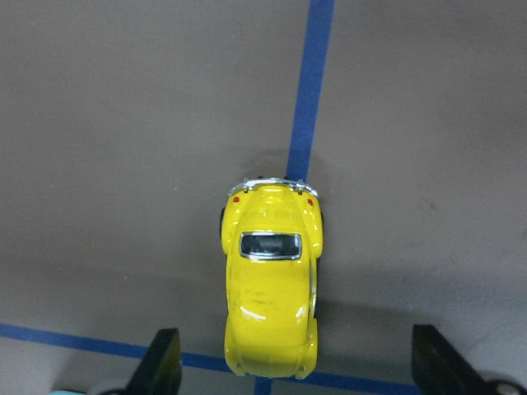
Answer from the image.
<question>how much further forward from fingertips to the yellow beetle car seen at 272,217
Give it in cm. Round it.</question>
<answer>1</answer>
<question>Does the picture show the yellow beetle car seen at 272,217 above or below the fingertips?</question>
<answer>above</answer>
